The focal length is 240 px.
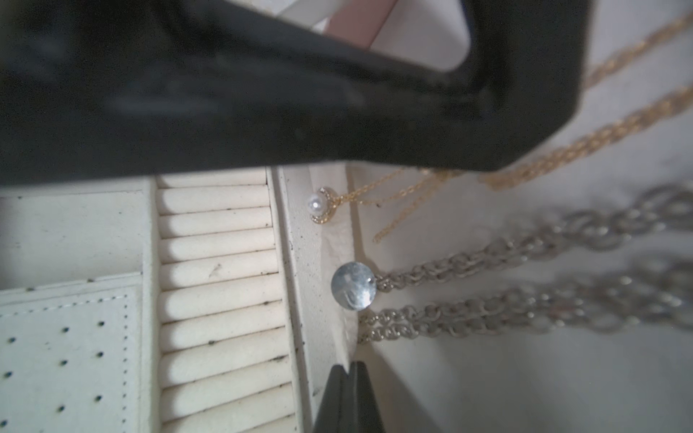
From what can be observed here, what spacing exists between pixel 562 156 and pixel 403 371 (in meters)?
0.08

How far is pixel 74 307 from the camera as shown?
0.542ft

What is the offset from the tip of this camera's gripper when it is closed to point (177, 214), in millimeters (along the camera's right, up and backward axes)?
(-107, 60, -61)

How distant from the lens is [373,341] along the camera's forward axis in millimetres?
96

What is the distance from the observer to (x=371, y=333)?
0.10 meters

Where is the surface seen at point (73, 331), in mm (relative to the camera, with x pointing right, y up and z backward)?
(-180, -63, -161)

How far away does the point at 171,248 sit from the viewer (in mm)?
151

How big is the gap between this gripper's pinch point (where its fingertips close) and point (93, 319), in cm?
18.6

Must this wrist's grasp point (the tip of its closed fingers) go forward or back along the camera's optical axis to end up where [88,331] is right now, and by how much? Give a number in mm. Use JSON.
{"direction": "forward", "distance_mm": 68}

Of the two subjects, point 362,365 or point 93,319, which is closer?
point 362,365

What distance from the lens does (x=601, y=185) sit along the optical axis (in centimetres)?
5.1

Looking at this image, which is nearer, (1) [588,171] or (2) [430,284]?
(1) [588,171]

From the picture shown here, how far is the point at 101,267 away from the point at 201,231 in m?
0.09

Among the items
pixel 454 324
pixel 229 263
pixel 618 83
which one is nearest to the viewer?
pixel 618 83

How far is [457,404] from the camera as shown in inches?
2.87

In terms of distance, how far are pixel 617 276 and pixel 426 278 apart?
0.144 feet

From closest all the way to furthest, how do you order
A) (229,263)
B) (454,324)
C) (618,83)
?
1. (618,83)
2. (454,324)
3. (229,263)

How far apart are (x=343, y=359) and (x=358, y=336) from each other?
0.036 ft

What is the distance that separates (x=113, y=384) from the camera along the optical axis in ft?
0.52

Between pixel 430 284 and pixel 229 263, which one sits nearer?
pixel 430 284

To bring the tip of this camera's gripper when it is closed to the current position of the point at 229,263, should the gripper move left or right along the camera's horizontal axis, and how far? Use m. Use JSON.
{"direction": "left", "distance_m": 0.073}

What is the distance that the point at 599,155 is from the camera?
0.05 m

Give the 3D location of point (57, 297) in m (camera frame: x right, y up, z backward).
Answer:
(-0.194, -0.043, -0.165)

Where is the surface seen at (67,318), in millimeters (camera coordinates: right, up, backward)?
(-186, -55, -163)

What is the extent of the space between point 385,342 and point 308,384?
1.93 inches

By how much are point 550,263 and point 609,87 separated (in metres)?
0.04

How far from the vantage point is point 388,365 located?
3.59 inches
